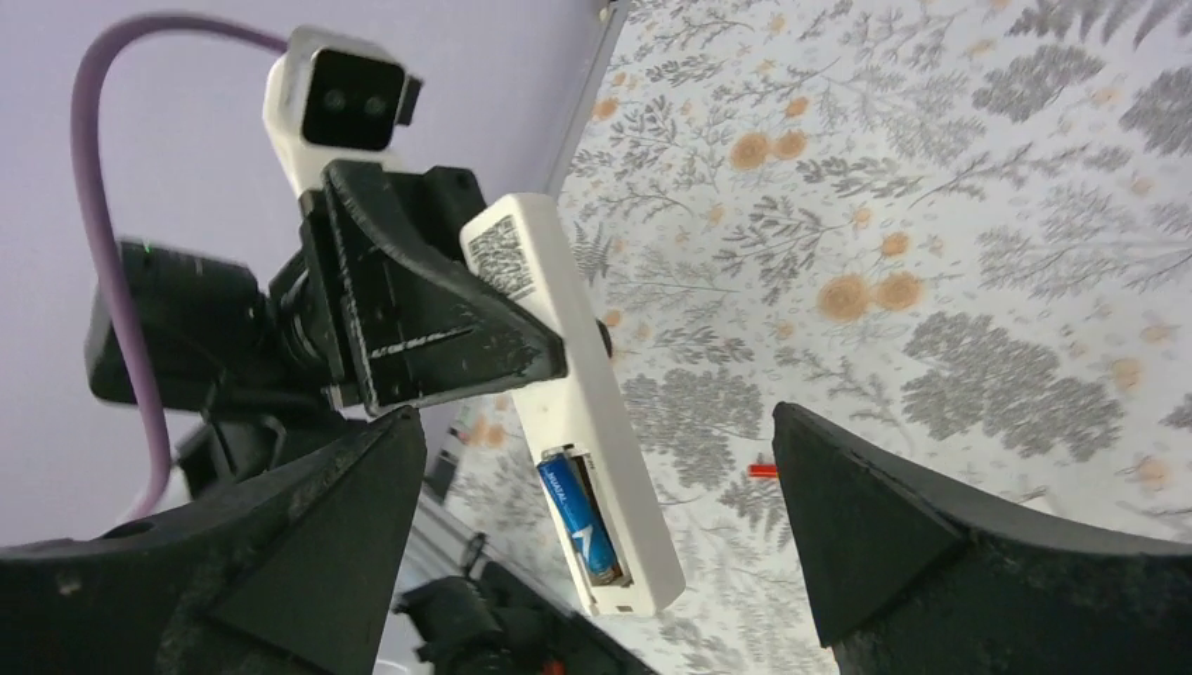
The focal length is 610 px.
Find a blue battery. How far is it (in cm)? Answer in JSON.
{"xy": [589, 537], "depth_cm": 20.5}
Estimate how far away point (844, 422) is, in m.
0.45
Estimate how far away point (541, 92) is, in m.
0.81
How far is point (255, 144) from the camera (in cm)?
58.7
